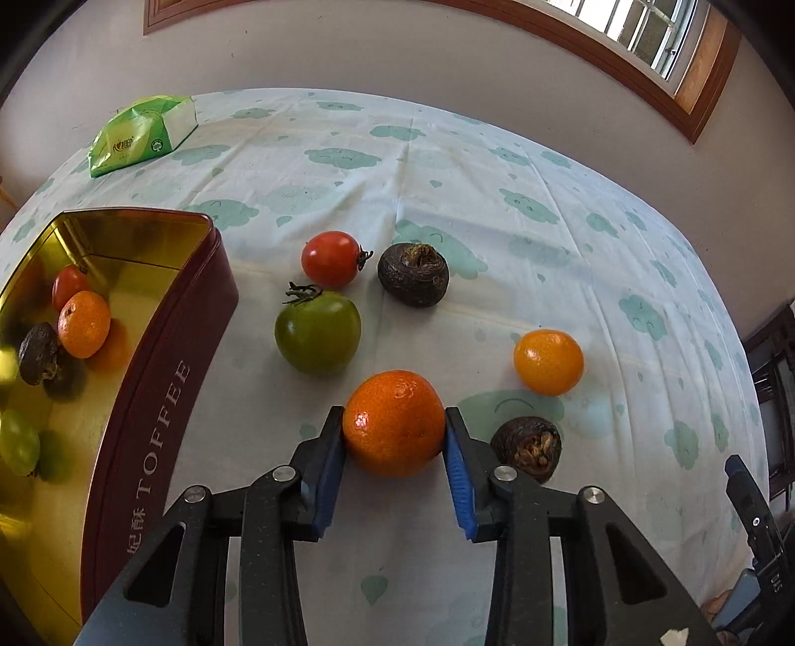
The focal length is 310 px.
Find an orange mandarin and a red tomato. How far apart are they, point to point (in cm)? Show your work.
Orange mandarin: at (393, 424), depth ≈ 9.4 cm
Red tomato: at (330, 258), depth ≈ 14.8 cm
Difference in the image plane ≈ 7.4 cm
Depth difference = 14.8 - 9.4 = 5.4 cm
Total distance = sqrt(difference in the image plane^2 + depth difference^2) = sqrt(7.4^2 + 5.4^2) = 9.2 cm
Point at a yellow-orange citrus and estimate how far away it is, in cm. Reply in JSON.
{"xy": [548, 362], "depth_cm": 13.4}
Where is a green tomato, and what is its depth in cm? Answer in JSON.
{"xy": [318, 331], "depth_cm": 11.8}
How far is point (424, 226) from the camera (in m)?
0.207
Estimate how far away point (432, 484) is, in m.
0.120
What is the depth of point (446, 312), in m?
0.170
